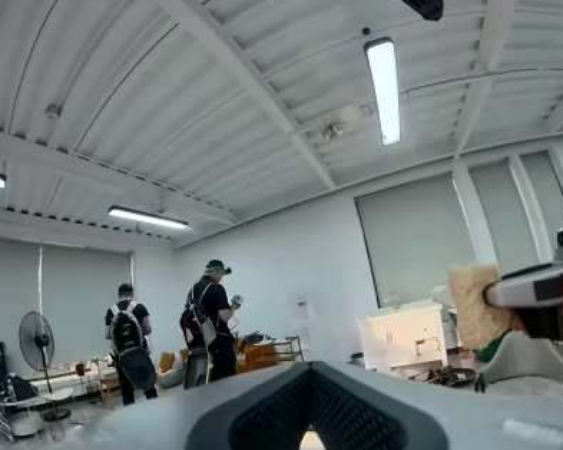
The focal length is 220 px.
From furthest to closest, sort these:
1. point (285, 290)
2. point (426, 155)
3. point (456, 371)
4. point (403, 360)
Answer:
point (285, 290) > point (426, 155) > point (403, 360) > point (456, 371)

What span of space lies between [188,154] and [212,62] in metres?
1.082

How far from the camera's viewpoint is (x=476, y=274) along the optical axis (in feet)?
0.563

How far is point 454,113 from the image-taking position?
1.885m

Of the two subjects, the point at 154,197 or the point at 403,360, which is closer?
the point at 403,360

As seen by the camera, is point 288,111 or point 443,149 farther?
point 443,149

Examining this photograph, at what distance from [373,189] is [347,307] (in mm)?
1742

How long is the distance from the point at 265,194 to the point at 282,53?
2.190 m

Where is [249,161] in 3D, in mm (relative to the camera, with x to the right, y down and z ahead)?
(-373, -754, 2534)

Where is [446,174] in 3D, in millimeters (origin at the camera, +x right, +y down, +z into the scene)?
(2332, -797, 2599)

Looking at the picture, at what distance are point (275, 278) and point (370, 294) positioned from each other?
4.830ft

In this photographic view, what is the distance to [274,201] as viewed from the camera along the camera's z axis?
346.8cm

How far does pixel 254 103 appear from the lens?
69.62 inches

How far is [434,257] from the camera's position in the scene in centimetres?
247.1

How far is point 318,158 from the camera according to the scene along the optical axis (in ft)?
8.119

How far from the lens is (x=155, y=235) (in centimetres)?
419.9

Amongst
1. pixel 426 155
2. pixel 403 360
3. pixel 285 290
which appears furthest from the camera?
pixel 285 290

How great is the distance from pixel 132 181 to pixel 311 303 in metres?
2.843

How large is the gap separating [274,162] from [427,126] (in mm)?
1879

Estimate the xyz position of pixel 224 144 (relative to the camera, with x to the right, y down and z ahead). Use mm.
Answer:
(-596, -844, 2195)

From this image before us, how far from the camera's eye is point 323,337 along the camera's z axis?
2.828 metres

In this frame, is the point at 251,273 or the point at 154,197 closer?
the point at 154,197

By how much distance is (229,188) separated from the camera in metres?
3.050
